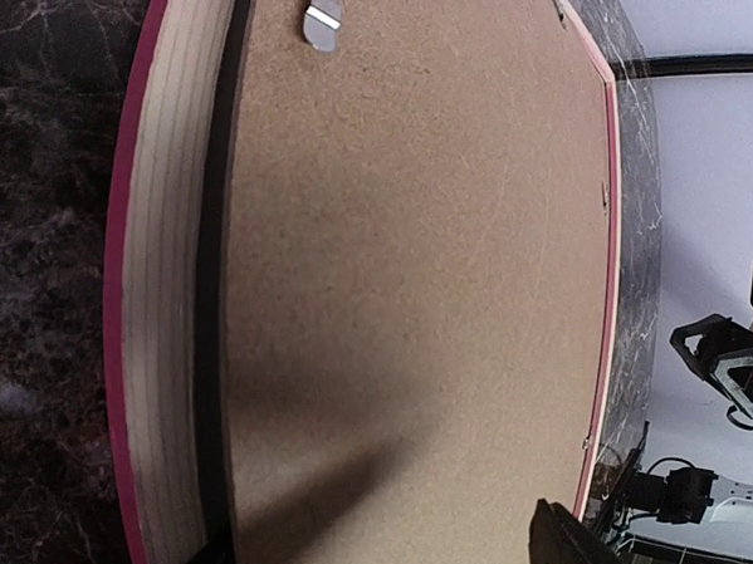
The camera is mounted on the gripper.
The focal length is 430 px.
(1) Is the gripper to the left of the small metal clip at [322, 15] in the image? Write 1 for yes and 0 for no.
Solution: 0
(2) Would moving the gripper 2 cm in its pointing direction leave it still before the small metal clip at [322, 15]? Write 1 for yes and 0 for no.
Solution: 1
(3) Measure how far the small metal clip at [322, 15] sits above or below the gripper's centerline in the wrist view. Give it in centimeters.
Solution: up: 11.4 cm
